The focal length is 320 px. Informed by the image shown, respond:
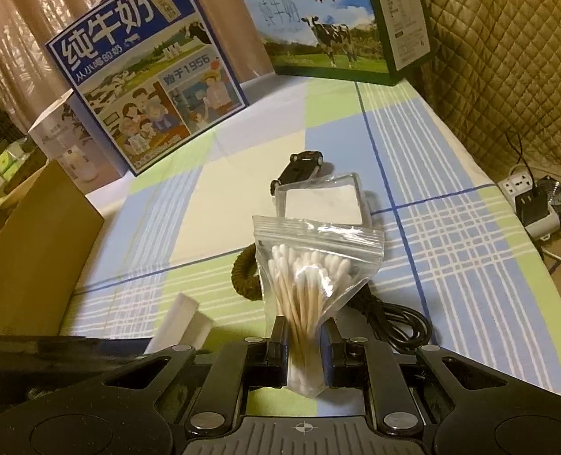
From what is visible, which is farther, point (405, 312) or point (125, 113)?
point (125, 113)

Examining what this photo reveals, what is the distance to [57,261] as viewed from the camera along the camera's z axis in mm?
346

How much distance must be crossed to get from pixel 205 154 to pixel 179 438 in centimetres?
43.4

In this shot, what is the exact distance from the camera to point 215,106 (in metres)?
0.494

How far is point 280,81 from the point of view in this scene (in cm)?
54.4

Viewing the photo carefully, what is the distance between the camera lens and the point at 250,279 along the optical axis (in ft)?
0.843

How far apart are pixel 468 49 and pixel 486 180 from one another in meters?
0.394

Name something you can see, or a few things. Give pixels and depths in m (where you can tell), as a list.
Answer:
- black toy car (298, 171): 0.306 m
- coiled black cable (397, 320)

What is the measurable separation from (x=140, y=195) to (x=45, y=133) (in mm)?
244

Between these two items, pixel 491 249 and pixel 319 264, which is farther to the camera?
pixel 491 249

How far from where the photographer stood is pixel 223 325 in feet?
0.793

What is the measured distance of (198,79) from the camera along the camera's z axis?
45.8 centimetres

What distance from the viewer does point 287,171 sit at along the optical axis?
31.0 cm

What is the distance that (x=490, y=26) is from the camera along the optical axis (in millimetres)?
435

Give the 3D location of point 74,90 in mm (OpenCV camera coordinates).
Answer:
(-304, -204, 386)

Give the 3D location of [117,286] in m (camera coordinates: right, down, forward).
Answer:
(-0.181, 0.063, 0.330)

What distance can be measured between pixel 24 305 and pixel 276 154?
0.344 m

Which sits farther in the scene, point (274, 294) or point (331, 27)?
point (331, 27)
